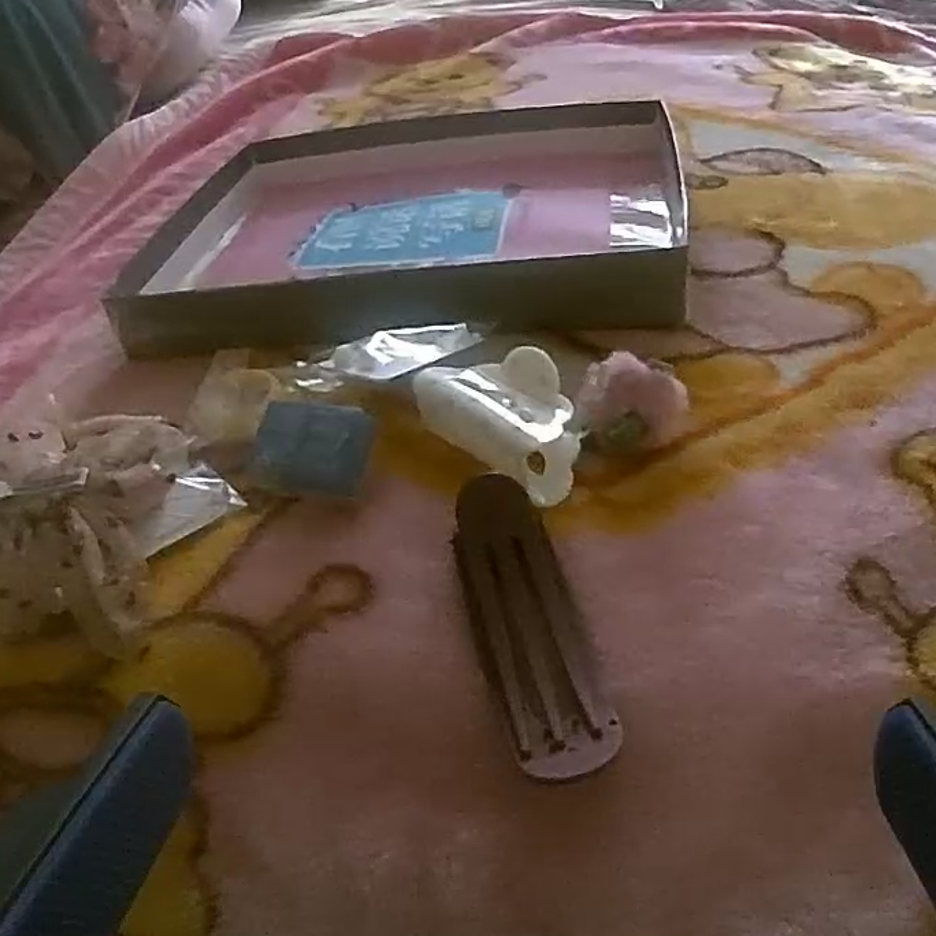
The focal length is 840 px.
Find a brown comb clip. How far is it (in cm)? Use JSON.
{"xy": [530, 632], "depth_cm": 24.8}
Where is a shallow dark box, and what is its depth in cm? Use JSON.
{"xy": [166, 299], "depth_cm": 39.0}
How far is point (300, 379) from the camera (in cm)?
34.8
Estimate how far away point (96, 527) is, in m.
0.265
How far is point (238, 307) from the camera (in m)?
0.389
